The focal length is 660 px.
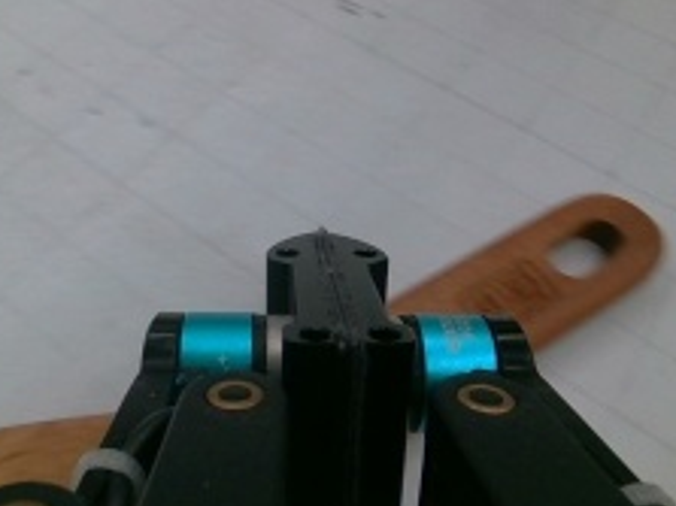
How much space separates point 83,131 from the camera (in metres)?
0.164

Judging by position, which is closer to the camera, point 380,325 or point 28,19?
point 380,325

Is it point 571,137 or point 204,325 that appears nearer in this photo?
point 204,325

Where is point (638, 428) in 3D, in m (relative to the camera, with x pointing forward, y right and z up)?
(0.142, 0.060, -0.036)

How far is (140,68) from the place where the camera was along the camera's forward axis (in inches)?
7.00

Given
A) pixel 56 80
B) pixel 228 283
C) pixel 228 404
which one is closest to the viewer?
pixel 228 404

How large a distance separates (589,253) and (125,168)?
4.48 inches

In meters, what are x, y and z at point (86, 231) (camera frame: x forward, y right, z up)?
(0.149, -0.059, 0.005)

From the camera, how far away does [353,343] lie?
0.072m

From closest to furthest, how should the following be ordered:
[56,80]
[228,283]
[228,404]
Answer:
1. [228,404]
2. [228,283]
3. [56,80]

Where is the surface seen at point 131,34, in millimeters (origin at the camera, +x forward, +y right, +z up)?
(184, -60, 63)

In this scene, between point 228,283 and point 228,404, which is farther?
point 228,283

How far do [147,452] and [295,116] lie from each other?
125mm

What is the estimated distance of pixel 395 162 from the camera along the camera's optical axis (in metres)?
0.171

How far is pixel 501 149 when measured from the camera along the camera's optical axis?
177mm

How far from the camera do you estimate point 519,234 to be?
0.160m

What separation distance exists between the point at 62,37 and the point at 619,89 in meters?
0.158

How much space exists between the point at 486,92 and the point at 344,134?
0.143 ft

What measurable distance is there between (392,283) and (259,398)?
0.090m

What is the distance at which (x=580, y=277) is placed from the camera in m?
0.154

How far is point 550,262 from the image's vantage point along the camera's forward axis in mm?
156

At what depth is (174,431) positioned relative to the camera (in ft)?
0.193

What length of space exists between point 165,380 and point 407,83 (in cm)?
13.5
